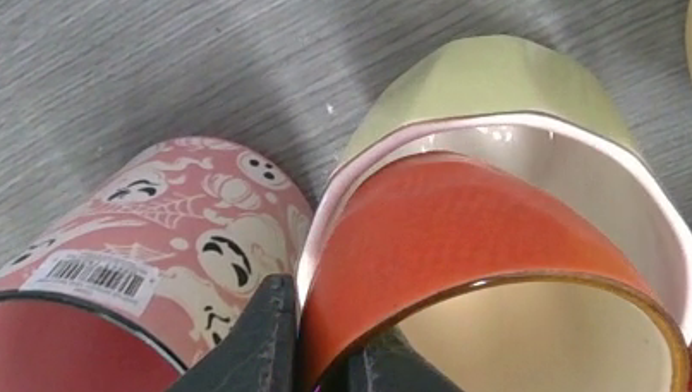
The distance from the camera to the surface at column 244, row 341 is 10.8 cm.
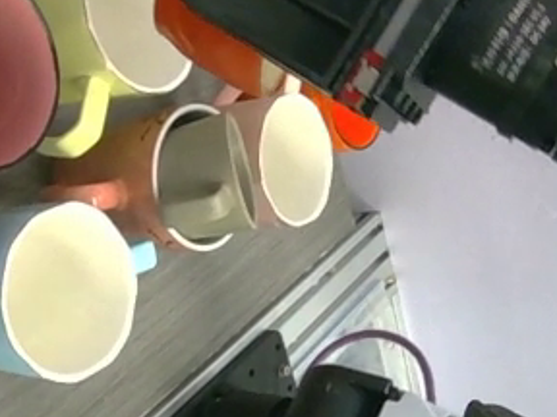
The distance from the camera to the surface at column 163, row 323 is 59.2 cm.
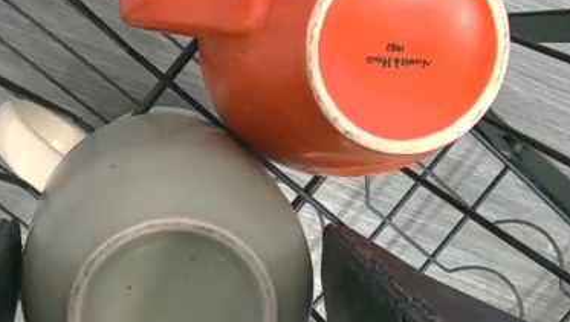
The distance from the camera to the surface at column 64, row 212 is 12.6 cm.
